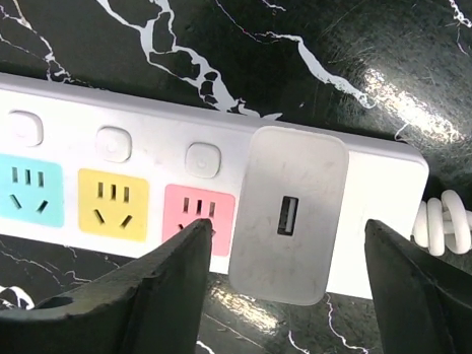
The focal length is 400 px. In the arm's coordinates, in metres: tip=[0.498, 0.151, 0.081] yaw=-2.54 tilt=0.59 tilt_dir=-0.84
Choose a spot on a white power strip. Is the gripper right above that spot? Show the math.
White power strip: at (22, 123)
Where the gripper would land: (287, 230)
Error right in the picture ≈ -0.125 m
Error up in the picture ≈ 0.036 m
Picture right, in the arm's axes = (cos(yaw), sin(yaw)) = (cos(-2.54), sin(-2.54)) = (-0.824, -0.566)
Picture up, in the arm's axes = (-sin(yaw), cos(yaw)) = (0.566, -0.824)
Move = error right × picture right + error up × picture up = -0.125 × (-0.824, -0.566) + 0.036 × (0.566, -0.824) = (0.123, 0.041) m
New position = tip + move = (0.498, 0.151) + (0.123, 0.041) = (0.621, 0.192) m
Distance to move = √(0.123² + 0.041²) = 0.130 m
Lined up (within 0.02 m)? 0.130 ≥ 0.02, so no
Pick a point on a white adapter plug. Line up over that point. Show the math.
White adapter plug: at (295, 171)
Where the gripper would land: (287, 230)
Error right in the picture ≈ 0.004 m
Error up in the picture ≈ 0.027 m
Picture right, in the arm's axes = (cos(yaw), sin(yaw)) = (cos(-2.54), sin(-2.54)) = (-0.824, -0.566)
Picture up, in the arm's axes = (-sin(yaw), cos(yaw)) = (0.566, -0.824)
Move = error right × picture right + error up × picture up = 0.004 × (-0.824, -0.566) + 0.027 × (0.566, -0.824) = (0.012, -0.025) m
New position = tip + move = (0.498, 0.151) + (0.012, -0.025) = (0.510, 0.126) m
Distance to move = √(0.012² + (-0.025)²) = 0.028 m
Lined up to begin with (within 0.02 m)? 0.028 ≥ 0.02, so no
